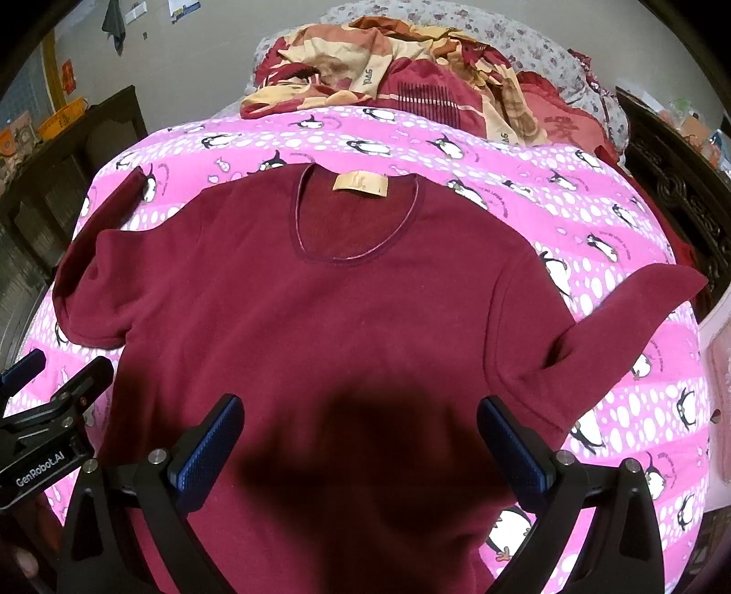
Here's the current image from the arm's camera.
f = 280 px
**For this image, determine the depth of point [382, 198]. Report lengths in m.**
From the viewpoint of this photo, point [382, 198] is 0.226 m away.

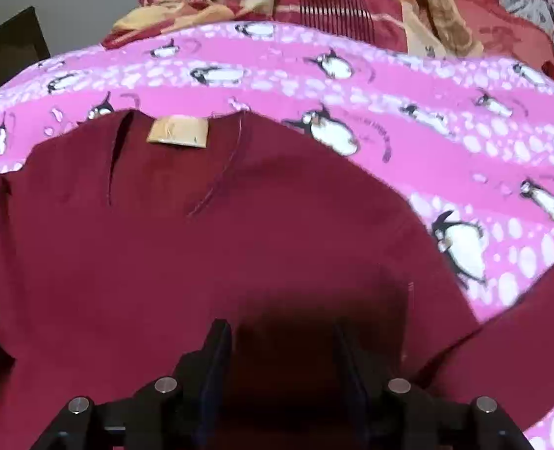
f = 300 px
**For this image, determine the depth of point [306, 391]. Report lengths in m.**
From the viewpoint of this photo, point [306, 391] is 0.121 m away.

